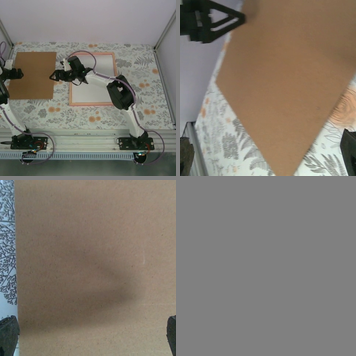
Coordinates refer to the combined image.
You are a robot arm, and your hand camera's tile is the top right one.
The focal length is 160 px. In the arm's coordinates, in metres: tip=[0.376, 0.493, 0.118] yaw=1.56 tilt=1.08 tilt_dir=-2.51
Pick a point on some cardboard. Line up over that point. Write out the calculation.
Cardboard: at (298, 66)
Where the gripper would land: (341, 144)
Gap right in the picture ≈ -0.038 m
Gap up in the picture ≈ 0.101 m
Picture right, in the arm's axes = (cos(yaw), sin(yaw)) = (cos(1.56), sin(1.56)) = (0.011, 1.000)
Picture up, in the arm's axes = (-sin(yaw), cos(yaw)) = (-1.000, 0.011)
Move = gap right · picture right + gap up · picture up = -0.038 · (0.011, 1.000) + 0.101 · (-1.000, 0.011) = (-0.101, -0.037) m
New position = tip + move = (0.376, 0.493) + (-0.101, -0.037) = (0.275, 0.456) m
Distance to move = √((-0.101)² + (-0.037)²) = 0.108 m
Lined up already (within 0.02 m)? 0.108 ≥ 0.02, so no
